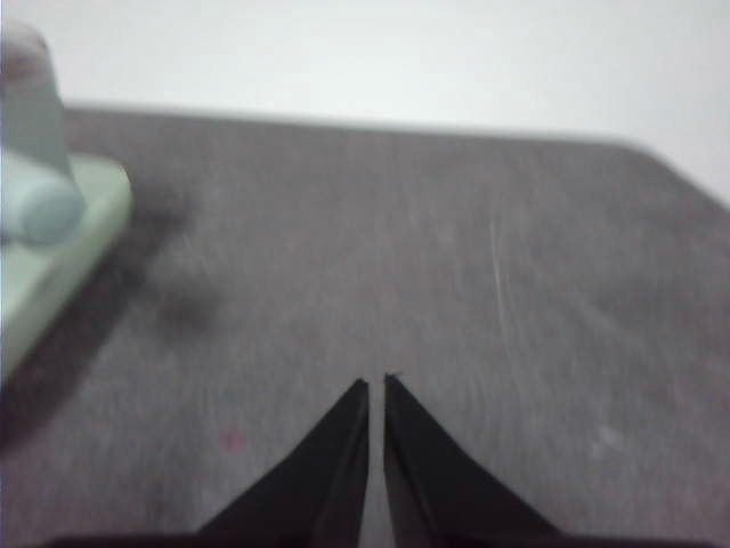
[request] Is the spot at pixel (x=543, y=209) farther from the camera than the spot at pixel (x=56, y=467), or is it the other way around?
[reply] That would be the spot at pixel (x=543, y=209).
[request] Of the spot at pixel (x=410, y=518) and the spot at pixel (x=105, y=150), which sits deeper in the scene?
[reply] the spot at pixel (x=105, y=150)
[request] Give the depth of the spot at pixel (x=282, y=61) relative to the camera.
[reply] 64.4 cm or so.
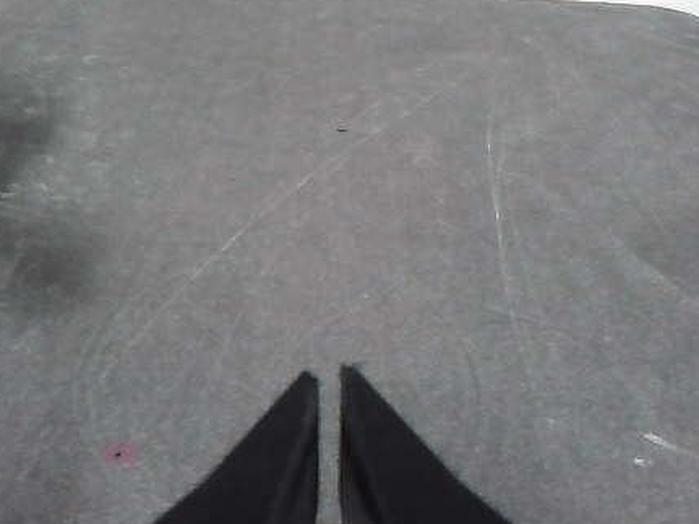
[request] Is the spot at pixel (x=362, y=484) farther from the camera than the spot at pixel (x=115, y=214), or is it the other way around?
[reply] That would be the spot at pixel (x=115, y=214).
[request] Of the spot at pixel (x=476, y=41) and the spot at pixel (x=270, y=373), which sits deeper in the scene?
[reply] the spot at pixel (x=476, y=41)
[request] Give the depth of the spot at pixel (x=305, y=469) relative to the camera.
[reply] 10.0 cm or so.
